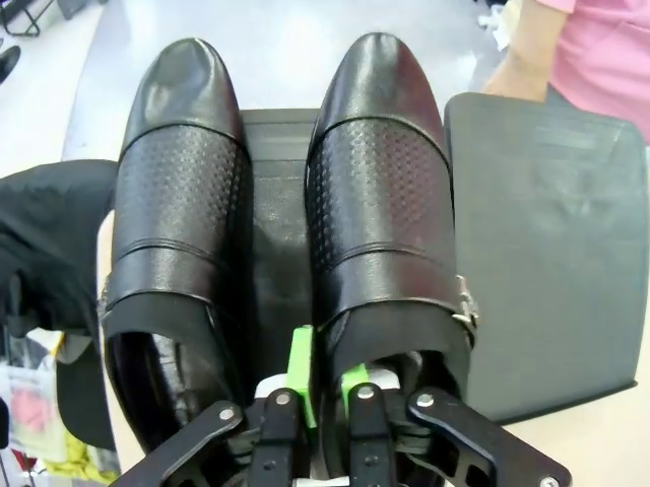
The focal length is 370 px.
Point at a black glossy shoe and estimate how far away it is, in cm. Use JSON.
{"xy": [378, 185], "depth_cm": 14.8}
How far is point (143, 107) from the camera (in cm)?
18.6
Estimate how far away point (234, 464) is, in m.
0.097
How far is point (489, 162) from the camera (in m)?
0.243
